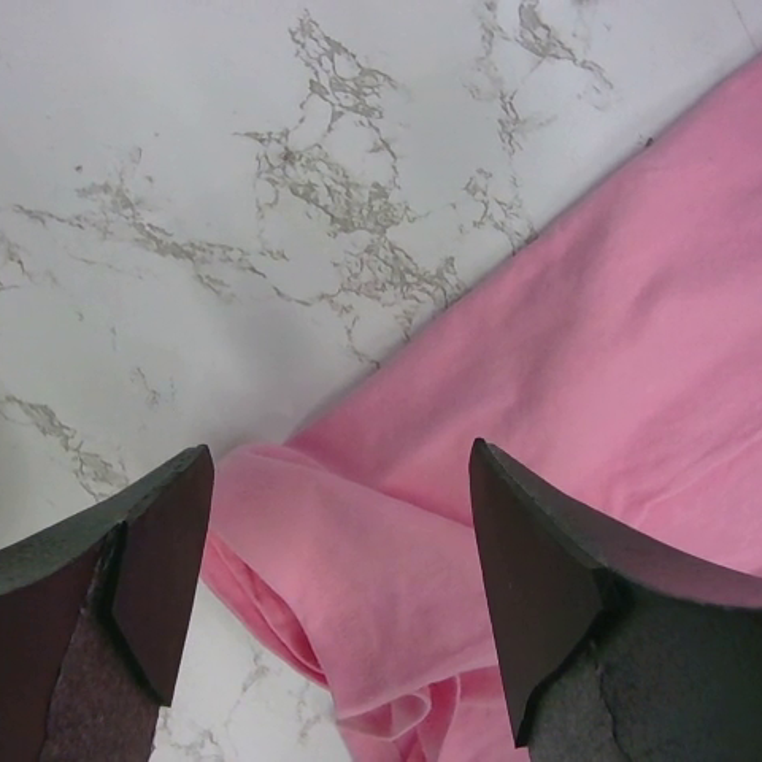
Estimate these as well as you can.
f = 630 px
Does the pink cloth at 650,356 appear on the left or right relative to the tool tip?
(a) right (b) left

a

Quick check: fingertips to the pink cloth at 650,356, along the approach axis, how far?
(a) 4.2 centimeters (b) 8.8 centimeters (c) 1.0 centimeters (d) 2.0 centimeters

b

